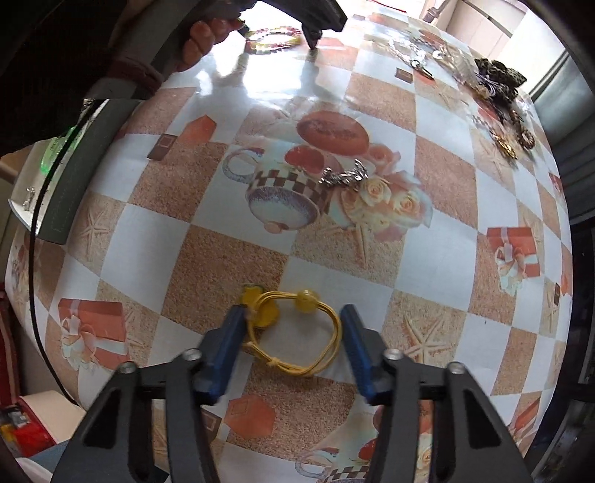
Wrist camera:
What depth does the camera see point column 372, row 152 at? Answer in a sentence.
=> It's 14.5 centimeters away.
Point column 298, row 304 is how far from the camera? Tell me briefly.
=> 12.2 centimeters.
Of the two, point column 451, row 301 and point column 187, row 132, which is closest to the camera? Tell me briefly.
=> Point column 451, row 301, I think.
